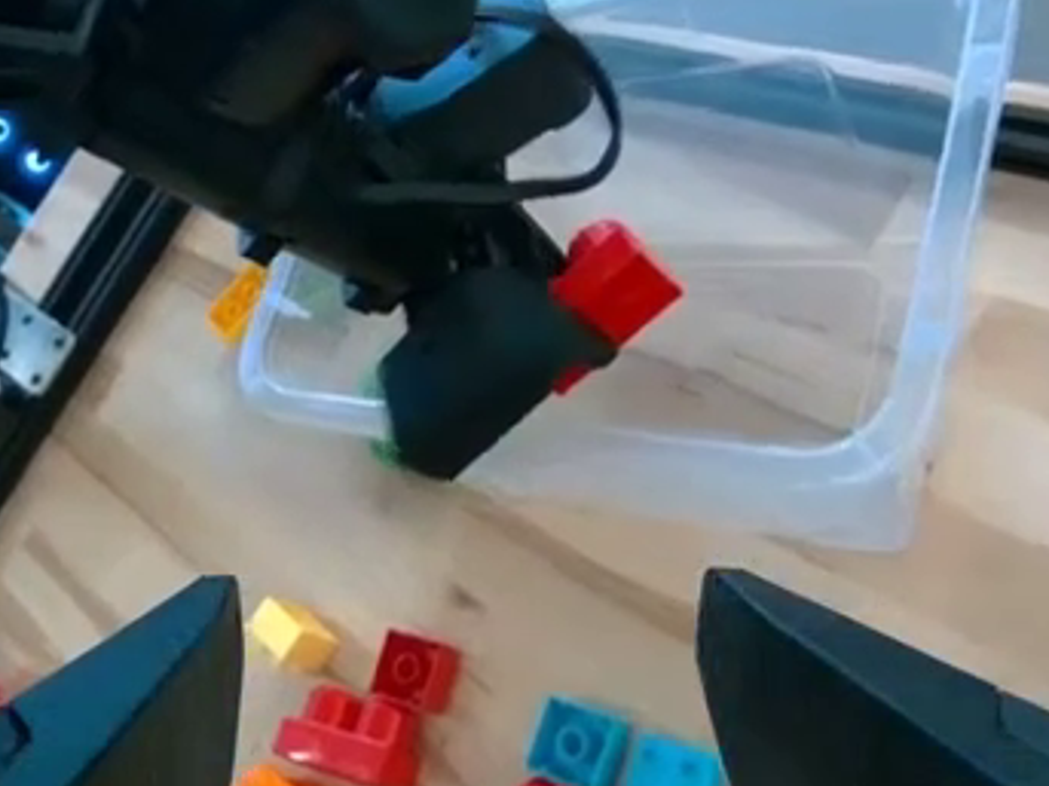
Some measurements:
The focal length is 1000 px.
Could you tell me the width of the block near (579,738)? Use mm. roughly 37 mm
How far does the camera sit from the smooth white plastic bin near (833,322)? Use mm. The camera is 432 mm from the smooth white plastic bin near (833,322).
